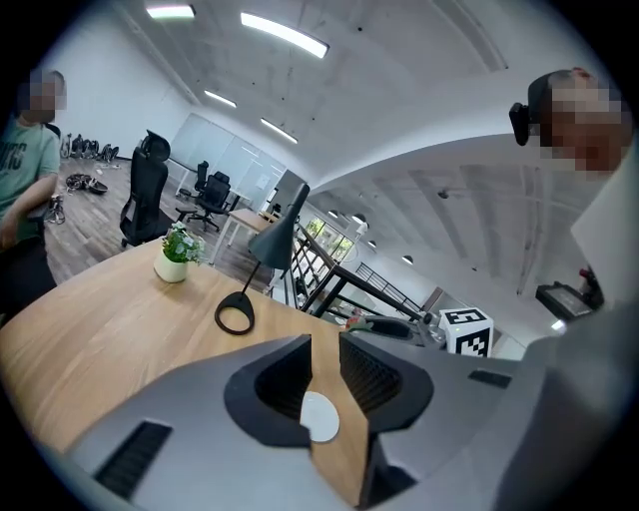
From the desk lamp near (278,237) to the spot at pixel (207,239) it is 2.6 m.
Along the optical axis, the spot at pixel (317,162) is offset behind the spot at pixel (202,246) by 4.3 m.
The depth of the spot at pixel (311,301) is 1.3 m.
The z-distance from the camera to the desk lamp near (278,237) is 0.4 m.
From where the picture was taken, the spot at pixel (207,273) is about 0.6 m away.
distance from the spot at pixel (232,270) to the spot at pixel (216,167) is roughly 4.2 m
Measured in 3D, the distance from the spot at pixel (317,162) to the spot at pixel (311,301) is 5.1 m.
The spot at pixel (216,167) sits 3.8 m from the camera.
